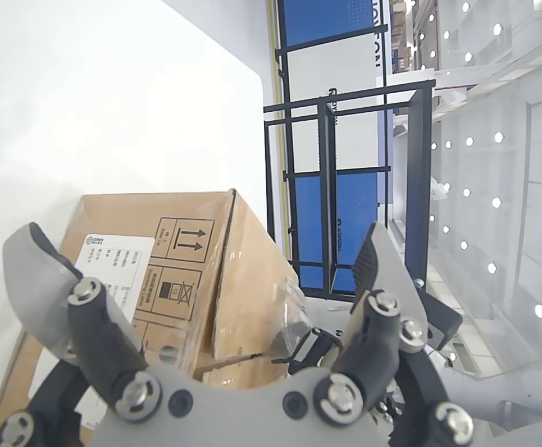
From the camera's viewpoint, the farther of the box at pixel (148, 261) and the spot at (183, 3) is the spot at (183, 3).
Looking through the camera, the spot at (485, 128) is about 522 cm away.
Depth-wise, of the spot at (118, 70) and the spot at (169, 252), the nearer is the spot at (169, 252).
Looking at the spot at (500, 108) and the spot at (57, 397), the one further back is the spot at (500, 108).
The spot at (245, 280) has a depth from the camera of 21 cm.
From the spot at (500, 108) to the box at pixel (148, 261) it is 656 cm.
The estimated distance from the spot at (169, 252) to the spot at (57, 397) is 13 cm.
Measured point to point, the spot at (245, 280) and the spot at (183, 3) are 181 cm apart.
